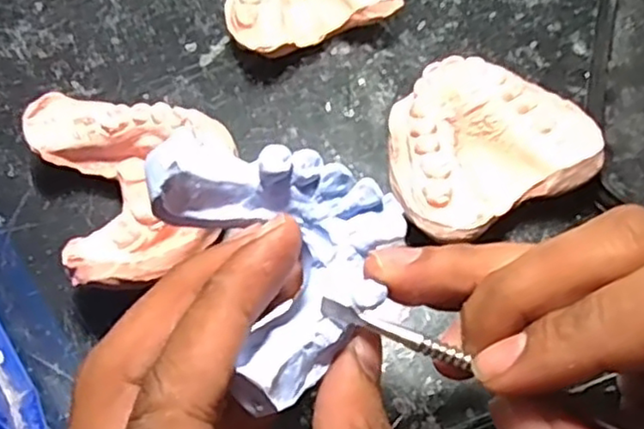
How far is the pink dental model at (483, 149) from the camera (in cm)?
24.2
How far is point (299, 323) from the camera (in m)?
0.145
